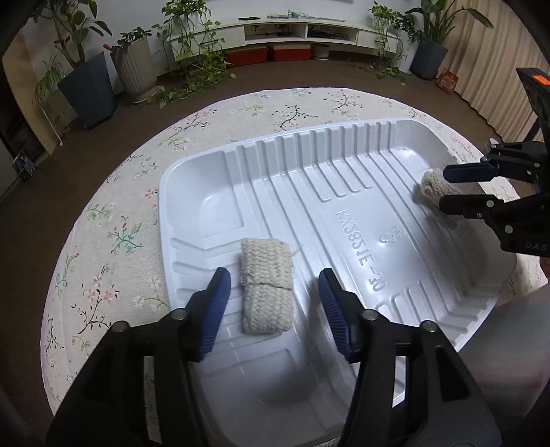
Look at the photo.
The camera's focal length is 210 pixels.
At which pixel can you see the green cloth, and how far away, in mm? Green cloth not found.
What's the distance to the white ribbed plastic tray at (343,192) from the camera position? About 173 millimeters.
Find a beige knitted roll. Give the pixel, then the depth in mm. (266,295), 112 millimeters
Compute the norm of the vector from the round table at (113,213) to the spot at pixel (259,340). About 172 millimeters.
